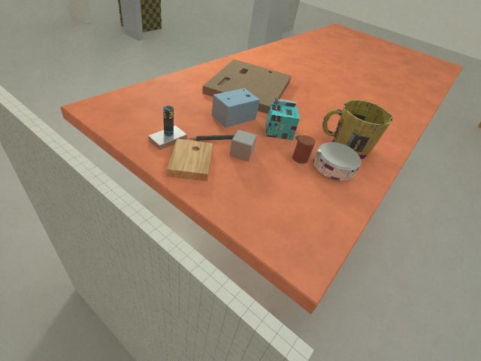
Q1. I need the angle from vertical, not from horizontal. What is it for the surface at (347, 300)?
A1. 90 degrees.

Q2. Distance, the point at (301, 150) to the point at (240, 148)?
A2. 0.117 m.

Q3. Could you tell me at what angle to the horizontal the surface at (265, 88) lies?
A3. 0 degrees.

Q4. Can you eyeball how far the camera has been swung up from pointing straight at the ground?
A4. 47 degrees.

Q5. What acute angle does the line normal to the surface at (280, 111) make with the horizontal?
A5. 90 degrees.

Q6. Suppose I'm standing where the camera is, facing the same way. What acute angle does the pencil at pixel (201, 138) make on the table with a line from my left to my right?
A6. 15 degrees.

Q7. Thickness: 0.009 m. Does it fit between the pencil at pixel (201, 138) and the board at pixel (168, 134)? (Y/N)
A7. N.

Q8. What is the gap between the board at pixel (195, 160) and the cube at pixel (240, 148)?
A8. 0.034 m.

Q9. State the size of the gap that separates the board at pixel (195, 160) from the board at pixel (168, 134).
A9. 0.006 m.

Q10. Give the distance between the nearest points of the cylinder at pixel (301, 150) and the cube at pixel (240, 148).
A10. 0.079 m.

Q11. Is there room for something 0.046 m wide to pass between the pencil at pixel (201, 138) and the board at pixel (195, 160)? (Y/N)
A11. N.

